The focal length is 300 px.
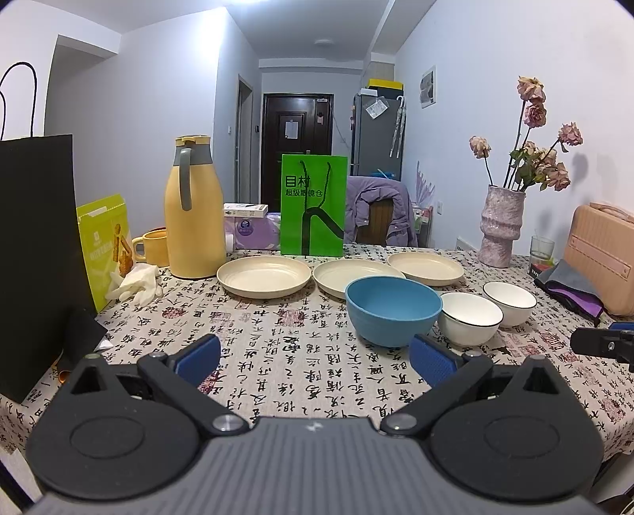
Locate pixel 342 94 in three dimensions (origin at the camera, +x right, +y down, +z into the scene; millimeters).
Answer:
(463, -2956, 4548)

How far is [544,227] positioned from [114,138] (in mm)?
3935

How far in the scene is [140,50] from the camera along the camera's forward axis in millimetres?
2300

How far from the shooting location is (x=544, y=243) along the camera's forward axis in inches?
29.00

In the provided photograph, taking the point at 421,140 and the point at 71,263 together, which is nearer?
the point at 71,263

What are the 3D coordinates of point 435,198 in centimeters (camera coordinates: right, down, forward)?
(97.4, -53.0, 223.6)

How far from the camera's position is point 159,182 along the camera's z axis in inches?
111.68

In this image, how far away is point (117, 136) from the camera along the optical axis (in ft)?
8.654

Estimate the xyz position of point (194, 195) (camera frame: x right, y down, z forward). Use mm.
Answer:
(-256, -145, 581)

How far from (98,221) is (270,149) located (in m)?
4.876

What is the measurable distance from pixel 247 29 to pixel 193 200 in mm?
3800

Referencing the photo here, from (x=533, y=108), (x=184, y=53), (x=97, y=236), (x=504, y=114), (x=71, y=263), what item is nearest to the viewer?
(x=71, y=263)

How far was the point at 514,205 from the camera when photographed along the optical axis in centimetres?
72.7

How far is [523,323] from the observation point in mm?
484

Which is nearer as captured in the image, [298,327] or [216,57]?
[298,327]

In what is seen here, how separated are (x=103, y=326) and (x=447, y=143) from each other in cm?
231.4

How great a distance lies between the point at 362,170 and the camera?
3275mm

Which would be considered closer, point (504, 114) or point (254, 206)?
point (254, 206)

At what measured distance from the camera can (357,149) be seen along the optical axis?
127.23 inches

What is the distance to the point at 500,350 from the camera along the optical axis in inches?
15.90

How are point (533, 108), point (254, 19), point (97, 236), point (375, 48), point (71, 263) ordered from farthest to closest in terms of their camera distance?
point (375, 48)
point (254, 19)
point (533, 108)
point (97, 236)
point (71, 263)

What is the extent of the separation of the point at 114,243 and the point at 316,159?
0.540 metres

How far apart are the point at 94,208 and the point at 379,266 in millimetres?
652
